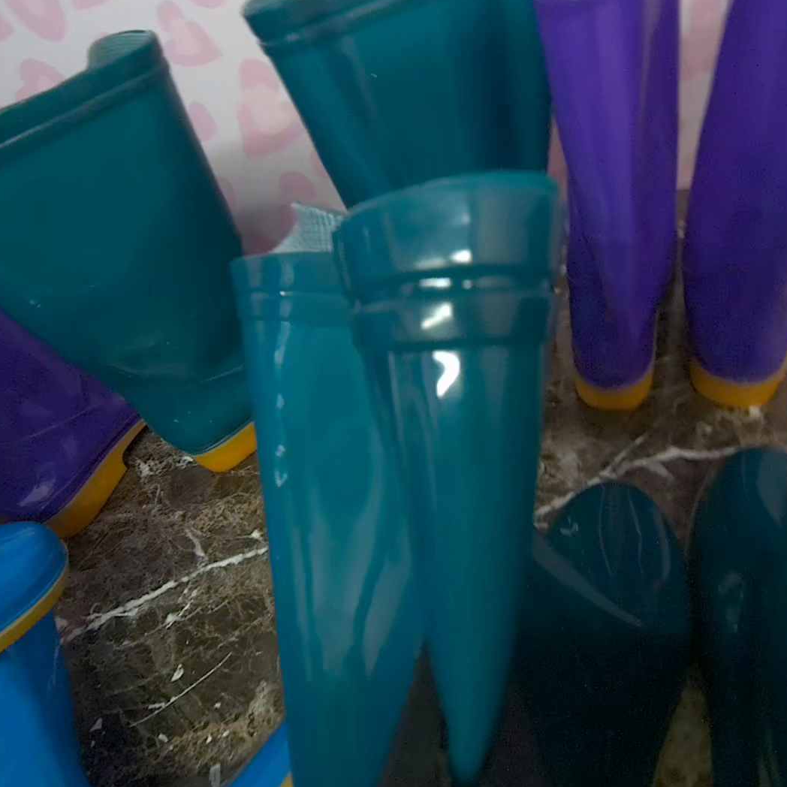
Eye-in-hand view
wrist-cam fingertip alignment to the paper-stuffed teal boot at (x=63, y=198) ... left 8.5 in, then up 1.6 in
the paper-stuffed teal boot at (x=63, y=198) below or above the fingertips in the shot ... above
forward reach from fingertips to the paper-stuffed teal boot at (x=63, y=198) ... 8.6 in
